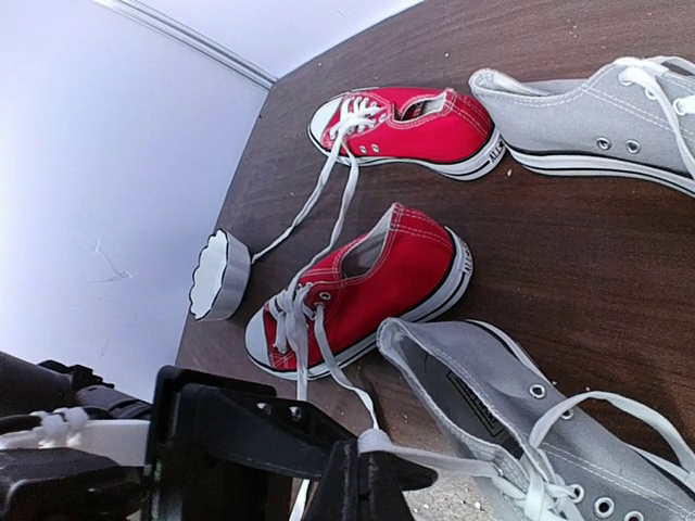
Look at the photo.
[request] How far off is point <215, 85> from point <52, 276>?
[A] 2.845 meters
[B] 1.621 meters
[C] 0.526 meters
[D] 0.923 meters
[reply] C
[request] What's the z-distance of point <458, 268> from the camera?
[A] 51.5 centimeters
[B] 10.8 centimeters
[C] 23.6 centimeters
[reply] C
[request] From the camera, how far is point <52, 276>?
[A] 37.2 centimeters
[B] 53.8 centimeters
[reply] B
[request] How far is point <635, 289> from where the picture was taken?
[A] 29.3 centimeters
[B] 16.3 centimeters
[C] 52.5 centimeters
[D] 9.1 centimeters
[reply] B
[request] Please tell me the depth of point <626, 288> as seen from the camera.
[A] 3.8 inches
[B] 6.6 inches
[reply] B
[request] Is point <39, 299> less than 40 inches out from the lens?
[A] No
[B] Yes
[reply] B
